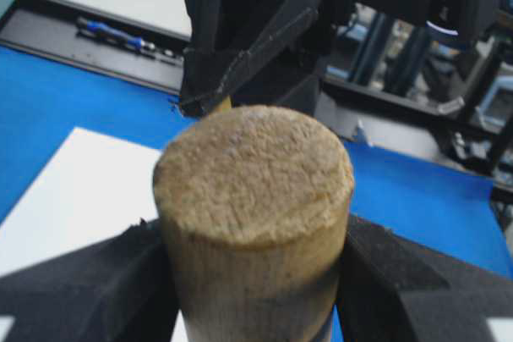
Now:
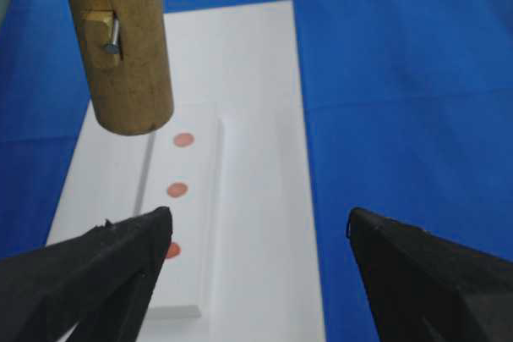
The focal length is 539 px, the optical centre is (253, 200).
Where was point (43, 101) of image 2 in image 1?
out of view
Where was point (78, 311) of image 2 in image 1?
on the gripper
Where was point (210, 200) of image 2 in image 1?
out of view
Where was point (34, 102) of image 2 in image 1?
out of view
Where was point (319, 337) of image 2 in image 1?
out of view
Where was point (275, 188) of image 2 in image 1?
out of view
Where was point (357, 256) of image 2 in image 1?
on the gripper
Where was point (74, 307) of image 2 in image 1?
on the gripper
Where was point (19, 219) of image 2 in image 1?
out of view
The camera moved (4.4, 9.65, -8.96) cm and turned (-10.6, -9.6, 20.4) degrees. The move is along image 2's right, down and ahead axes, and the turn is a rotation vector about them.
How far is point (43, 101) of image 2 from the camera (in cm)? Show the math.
In image 1: out of view, so can't triangulate
Depth ≈ 59.4 cm
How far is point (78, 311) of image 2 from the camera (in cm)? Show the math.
In image 1: it moves with the camera, so can't triangulate
Depth ≈ 10.3 cm
